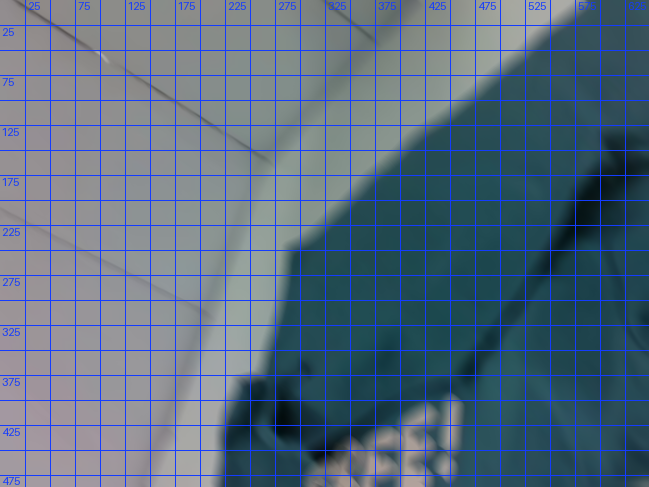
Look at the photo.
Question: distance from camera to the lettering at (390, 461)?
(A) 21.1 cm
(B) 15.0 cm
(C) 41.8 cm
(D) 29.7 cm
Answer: C

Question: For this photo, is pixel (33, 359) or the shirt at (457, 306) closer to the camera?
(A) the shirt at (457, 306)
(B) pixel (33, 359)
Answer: A

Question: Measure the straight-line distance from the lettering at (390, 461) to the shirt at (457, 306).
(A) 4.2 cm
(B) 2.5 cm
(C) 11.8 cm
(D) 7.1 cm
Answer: C

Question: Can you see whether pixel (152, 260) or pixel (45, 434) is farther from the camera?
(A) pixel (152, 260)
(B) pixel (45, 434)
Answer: A

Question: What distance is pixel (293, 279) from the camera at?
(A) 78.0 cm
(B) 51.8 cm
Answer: A

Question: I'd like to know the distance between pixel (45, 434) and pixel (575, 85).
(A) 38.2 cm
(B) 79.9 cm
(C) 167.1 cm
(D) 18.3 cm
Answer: B

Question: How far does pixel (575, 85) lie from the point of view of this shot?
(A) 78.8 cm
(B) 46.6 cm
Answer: B

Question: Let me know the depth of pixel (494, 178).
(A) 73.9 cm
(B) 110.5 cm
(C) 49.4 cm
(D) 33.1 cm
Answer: C

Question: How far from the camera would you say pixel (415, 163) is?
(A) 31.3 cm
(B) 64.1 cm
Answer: B

